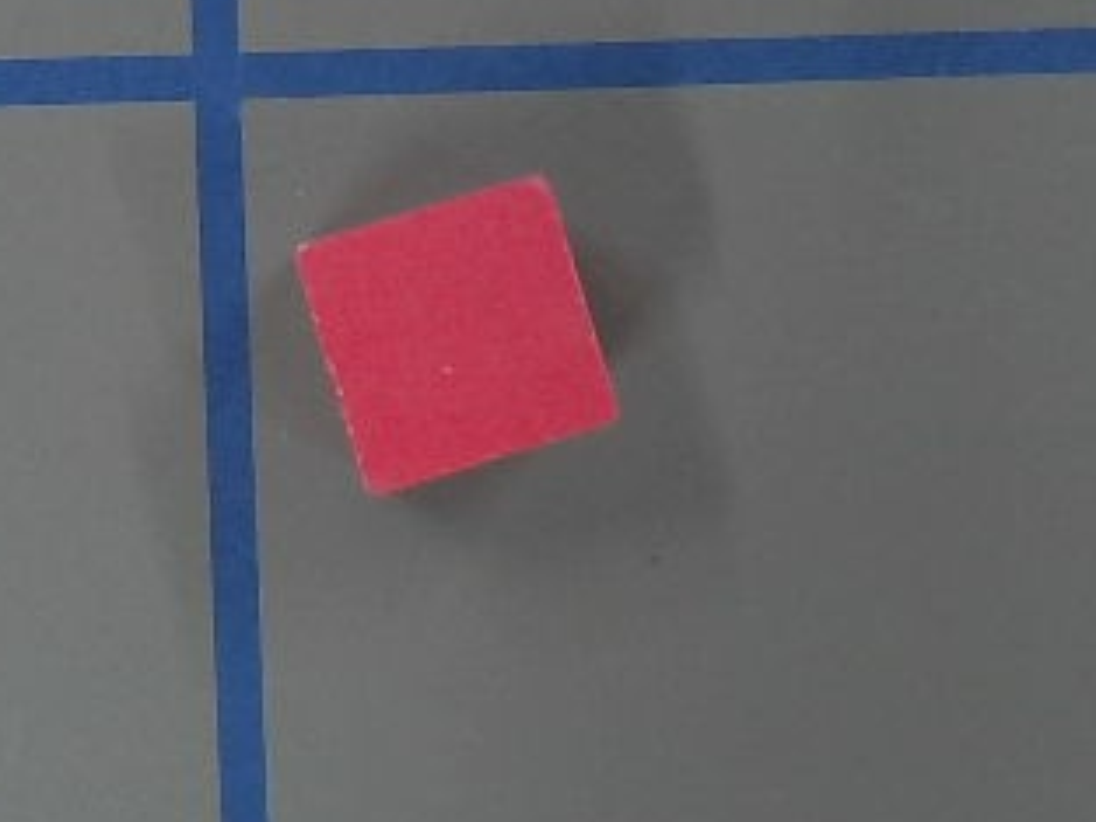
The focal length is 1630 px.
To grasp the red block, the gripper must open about 0.049 meters.
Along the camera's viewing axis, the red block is 0.300 meters out.
